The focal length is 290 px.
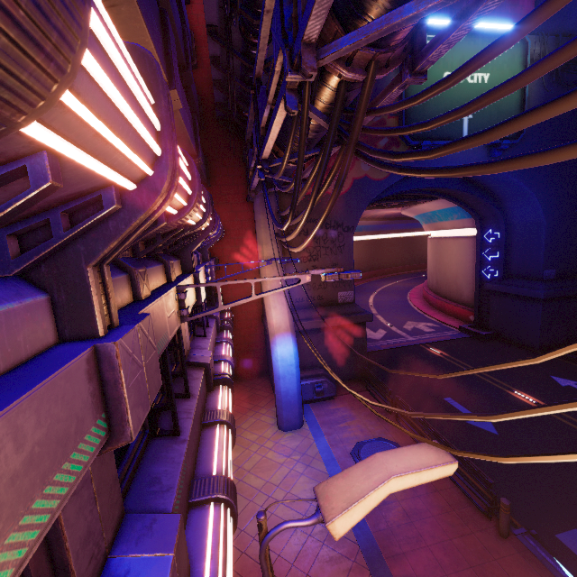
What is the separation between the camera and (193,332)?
922 centimetres

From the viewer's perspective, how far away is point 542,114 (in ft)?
7.14

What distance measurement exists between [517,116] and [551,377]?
19.7 metres

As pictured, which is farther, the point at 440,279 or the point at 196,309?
the point at 440,279

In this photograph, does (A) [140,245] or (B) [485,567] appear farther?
(B) [485,567]

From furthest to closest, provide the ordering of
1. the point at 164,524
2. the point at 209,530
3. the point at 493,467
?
the point at 493,467
the point at 209,530
the point at 164,524

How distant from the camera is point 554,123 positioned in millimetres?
17625

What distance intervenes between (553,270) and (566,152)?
2304 centimetres

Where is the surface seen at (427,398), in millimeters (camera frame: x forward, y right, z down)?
(14914, 7201, 5663)

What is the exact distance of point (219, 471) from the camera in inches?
185

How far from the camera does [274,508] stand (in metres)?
9.11

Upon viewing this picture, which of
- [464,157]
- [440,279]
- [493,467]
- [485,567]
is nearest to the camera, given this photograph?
[485,567]

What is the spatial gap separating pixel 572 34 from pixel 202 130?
21.7 meters

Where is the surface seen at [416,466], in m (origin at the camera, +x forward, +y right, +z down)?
(2.68, 1.18, 1.65)

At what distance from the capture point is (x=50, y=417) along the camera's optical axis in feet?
4.66

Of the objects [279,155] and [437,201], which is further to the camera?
[437,201]

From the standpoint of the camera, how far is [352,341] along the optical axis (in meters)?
16.7

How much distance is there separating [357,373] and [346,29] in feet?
52.4

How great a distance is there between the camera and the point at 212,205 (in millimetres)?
6867

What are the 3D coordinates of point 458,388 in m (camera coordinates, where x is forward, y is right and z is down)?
(15.63, 9.21, 5.40)

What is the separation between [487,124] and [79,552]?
2186 cm

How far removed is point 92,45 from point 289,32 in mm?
4473

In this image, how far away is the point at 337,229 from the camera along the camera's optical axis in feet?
52.4
